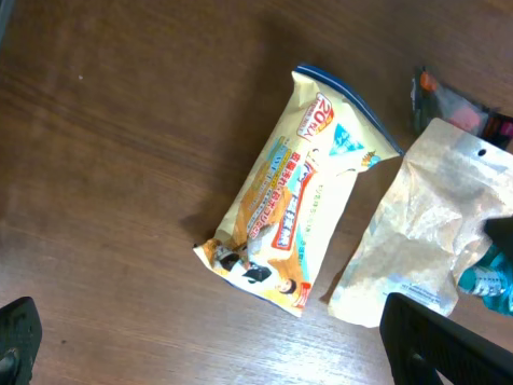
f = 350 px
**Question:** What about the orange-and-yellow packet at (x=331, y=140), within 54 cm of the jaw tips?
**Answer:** yes

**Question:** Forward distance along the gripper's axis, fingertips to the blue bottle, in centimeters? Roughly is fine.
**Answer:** 22 cm.

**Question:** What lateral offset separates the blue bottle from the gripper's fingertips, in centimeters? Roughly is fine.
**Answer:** About 30 cm right, I think.

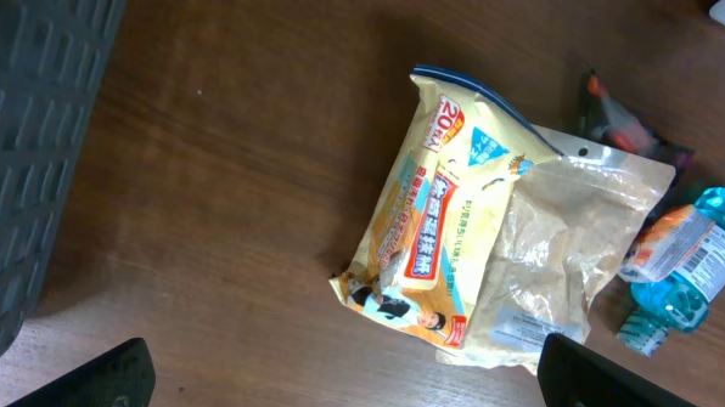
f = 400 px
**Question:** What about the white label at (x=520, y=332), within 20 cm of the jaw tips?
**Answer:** no

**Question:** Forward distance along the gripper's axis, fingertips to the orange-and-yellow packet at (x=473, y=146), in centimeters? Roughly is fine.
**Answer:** 22 cm.

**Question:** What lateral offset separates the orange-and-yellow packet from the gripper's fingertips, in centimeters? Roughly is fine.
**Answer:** About 9 cm right, I think.

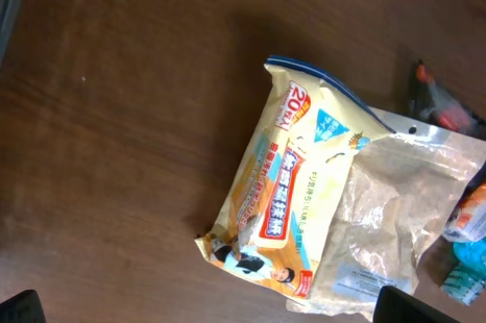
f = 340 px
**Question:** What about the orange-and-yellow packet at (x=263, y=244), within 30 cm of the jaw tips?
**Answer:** yes

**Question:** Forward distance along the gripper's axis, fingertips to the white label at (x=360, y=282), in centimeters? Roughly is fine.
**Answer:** 20 cm.

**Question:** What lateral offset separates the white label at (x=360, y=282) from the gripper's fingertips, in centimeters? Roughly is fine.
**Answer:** About 15 cm right, I think.

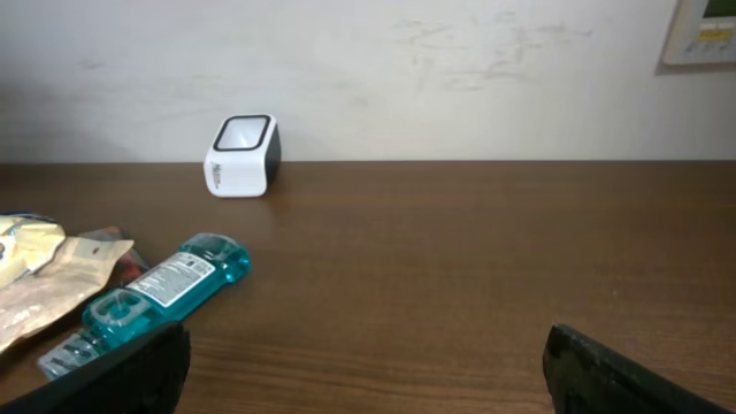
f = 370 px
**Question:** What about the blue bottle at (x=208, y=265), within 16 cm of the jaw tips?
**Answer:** no

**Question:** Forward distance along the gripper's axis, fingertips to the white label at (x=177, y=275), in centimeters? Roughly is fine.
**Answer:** 21 cm.

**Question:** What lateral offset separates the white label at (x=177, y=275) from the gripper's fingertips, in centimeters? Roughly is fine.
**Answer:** About 17 cm left, I think.

